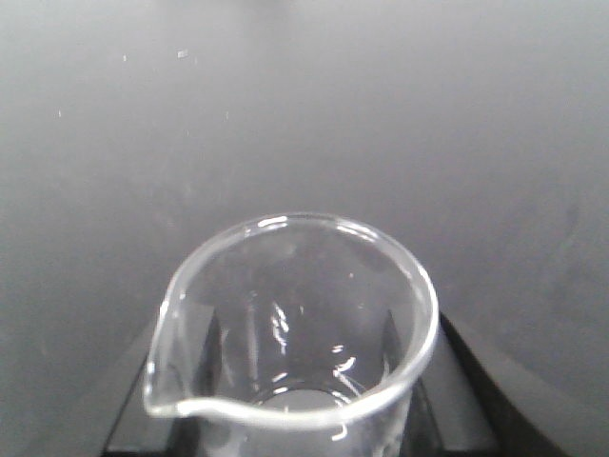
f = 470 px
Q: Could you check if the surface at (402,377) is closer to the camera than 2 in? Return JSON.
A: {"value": false}
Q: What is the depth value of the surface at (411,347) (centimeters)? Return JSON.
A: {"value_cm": 9.0}
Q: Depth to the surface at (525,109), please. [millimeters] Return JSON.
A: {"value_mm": 276}
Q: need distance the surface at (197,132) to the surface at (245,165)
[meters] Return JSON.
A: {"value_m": 0.051}
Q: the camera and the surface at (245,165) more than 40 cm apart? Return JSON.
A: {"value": false}
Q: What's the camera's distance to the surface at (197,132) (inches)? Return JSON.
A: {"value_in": 11.4}
